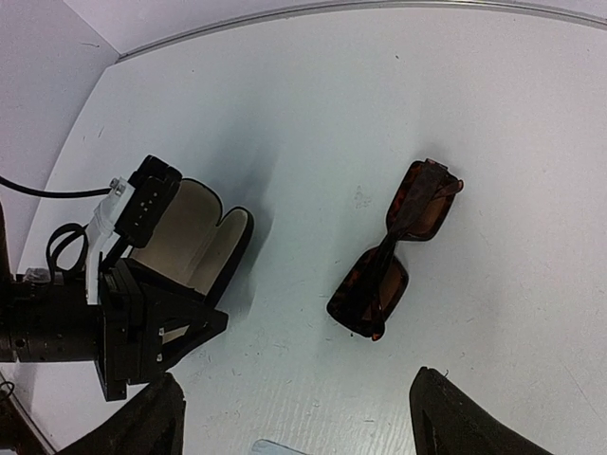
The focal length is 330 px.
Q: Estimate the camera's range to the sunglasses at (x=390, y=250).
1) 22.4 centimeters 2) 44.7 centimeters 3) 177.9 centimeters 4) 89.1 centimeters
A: 1
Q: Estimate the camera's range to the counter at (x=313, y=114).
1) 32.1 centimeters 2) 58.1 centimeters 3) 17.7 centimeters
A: 1
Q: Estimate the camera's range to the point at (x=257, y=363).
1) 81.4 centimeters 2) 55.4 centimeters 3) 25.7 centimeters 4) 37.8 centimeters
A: 3
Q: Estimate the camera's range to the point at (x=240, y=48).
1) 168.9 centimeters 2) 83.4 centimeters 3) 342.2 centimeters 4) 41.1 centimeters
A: 4
